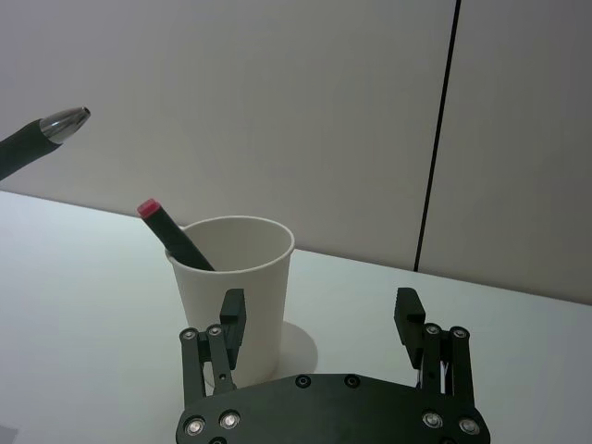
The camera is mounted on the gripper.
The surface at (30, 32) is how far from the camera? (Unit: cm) Approx. 50.7 centimetres.
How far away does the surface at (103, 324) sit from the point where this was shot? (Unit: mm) Approx. 340 millimetres.
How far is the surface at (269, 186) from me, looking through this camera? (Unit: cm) Approx. 47.0 centimetres.
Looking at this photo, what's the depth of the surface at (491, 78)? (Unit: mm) Approx. 340 millimetres.
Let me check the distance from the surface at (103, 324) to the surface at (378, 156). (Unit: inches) Approx. 13.0 inches.
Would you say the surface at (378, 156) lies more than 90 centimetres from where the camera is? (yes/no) No.
